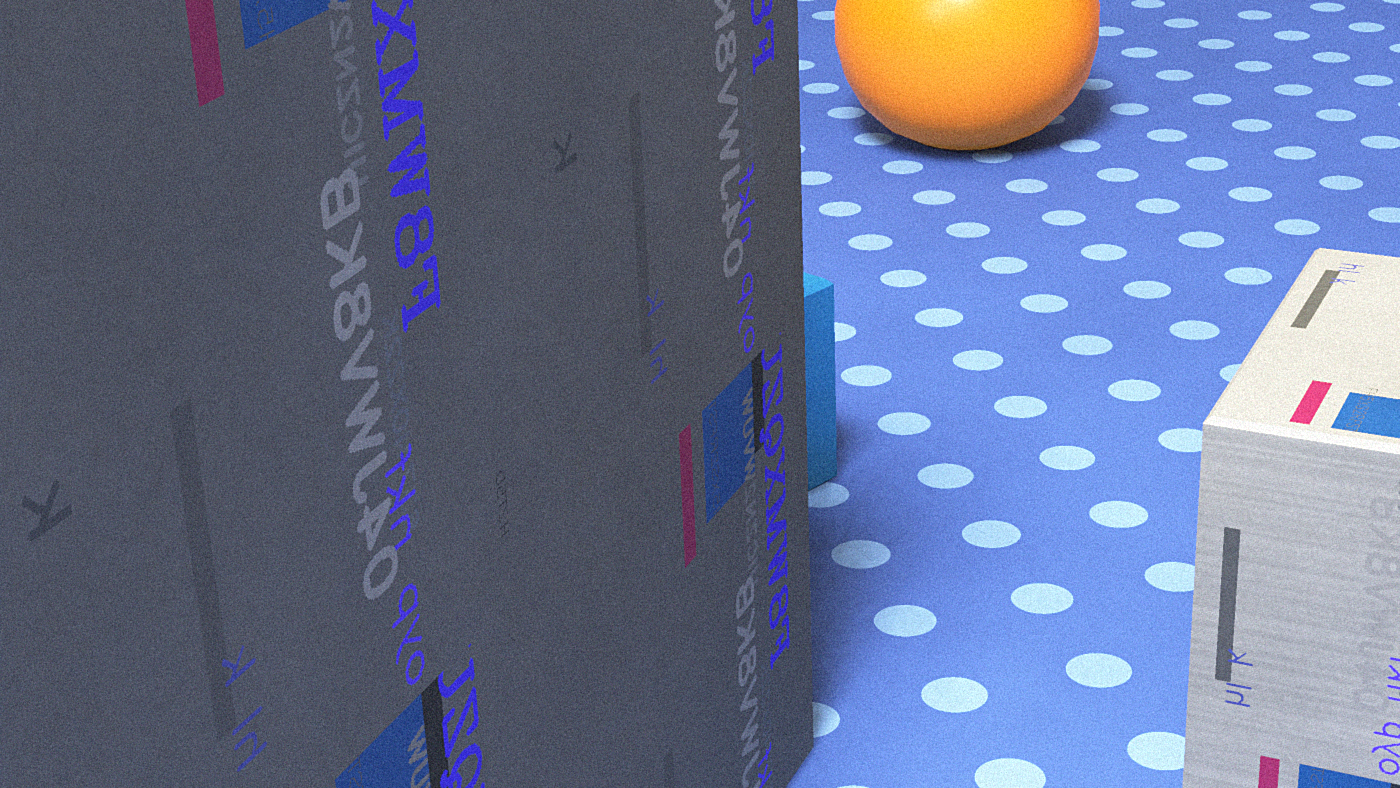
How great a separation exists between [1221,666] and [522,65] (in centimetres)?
12.2

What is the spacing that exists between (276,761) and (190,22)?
0.068 meters

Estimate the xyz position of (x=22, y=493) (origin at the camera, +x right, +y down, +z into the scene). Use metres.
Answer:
(-0.050, 0.007, 0.173)

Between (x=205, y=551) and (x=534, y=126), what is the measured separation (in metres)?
0.066

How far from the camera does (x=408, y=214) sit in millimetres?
220

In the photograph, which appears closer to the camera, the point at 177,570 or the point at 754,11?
the point at 177,570

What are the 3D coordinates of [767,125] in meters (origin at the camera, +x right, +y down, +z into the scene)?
(0.009, -0.035, 0.301)

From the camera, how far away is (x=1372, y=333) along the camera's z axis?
0.303m

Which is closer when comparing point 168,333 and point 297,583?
point 168,333

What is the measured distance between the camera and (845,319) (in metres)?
0.506

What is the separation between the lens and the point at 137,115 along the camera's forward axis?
0.589ft

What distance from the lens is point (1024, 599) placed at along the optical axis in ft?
1.288

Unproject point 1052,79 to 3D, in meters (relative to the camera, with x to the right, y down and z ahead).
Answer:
(0.088, -0.078, 0.580)

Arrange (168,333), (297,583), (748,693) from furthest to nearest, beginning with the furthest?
1. (748,693)
2. (297,583)
3. (168,333)

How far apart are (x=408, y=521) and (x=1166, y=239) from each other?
13.66 inches

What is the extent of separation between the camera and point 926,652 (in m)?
0.378

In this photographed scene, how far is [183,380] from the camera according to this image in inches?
7.48

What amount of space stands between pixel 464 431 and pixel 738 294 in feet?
0.236

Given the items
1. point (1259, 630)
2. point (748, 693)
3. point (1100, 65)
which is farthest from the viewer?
point (1100, 65)

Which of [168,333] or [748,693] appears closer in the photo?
[168,333]

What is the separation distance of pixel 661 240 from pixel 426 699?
6.7cm

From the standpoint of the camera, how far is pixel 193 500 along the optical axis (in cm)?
19.3

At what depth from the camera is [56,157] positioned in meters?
0.171
